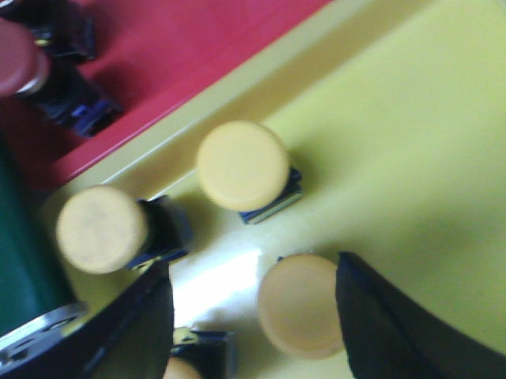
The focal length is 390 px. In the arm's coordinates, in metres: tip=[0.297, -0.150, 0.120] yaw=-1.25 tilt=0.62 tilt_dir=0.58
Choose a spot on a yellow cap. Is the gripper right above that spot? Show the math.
Yellow cap: pixel (243, 162)
Where the gripper would land: (275, 284)
Error right in the picture ≈ -0.011 m
Error up in the picture ≈ 0.048 m
Picture right, in the arm's axes = (cos(yaw), sin(yaw)) = (cos(-1.25), sin(-1.25)) = (0.315, -0.949)
Picture up, in the arm's axes = (-sin(yaw), cos(yaw)) = (0.949, 0.315)
Move = error right × picture right + error up × picture up = -0.011 × (0.315, -0.949) + 0.048 × (0.949, 0.315) = (0.042, 0.026) m
Goal = tip + move = (0.297, -0.150) + (0.042, 0.026) = (0.339, -0.124) m
Distance to move = √(0.042² + 0.026²) = 0.049 m
Lined up (within 0.02 m)? 0.049 ≥ 0.02, so no
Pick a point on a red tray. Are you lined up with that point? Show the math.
Red tray: pixel (164, 49)
Where the gripper would land: (275, 284)
Error right in the picture ≈ -0.080 m
Error up in the picture ≈ 0.153 m
Picture right, in the arm's axes = (cos(yaw), sin(yaw)) = (cos(-1.25), sin(-1.25)) = (0.315, -0.949)
Picture up, in the arm's axes = (-sin(yaw), cos(yaw)) = (0.949, 0.315)
Move = error right × picture right + error up × picture up = -0.080 × (0.315, -0.949) + 0.153 × (0.949, 0.315) = (0.120, 0.124) m
Goal = tip + move = (0.297, -0.150) + (0.120, 0.124) = (0.417, -0.026) m
Distance to move = √(0.120² + 0.124²) = 0.173 m
Lined up (within 0.02 m)? 0.173 ≥ 0.02, so no
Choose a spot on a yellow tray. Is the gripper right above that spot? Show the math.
Yellow tray: pixel (382, 94)
Where the gripper would land: (275, 284)
Error right in the picture ≈ 0.057 m
Error up in the picture ≈ 0.107 m
Picture right, in the arm's axes = (cos(yaw), sin(yaw)) = (cos(-1.25), sin(-1.25)) = (0.315, -0.949)
Picture up, in the arm's axes = (-sin(yaw), cos(yaw)) = (0.949, 0.315)
Move = error right × picture right + error up × picture up = 0.057 × (0.315, -0.949) + 0.107 × (0.949, 0.315) = (0.119, -0.020) m
Goal = tip + move = (0.297, -0.150) + (0.119, -0.020) = (0.416, -0.170) m
Distance to move = √(0.119² + (-0.020)²) = 0.121 m
Lined up (within 0.02 m)? 0.121 ≥ 0.02, so no
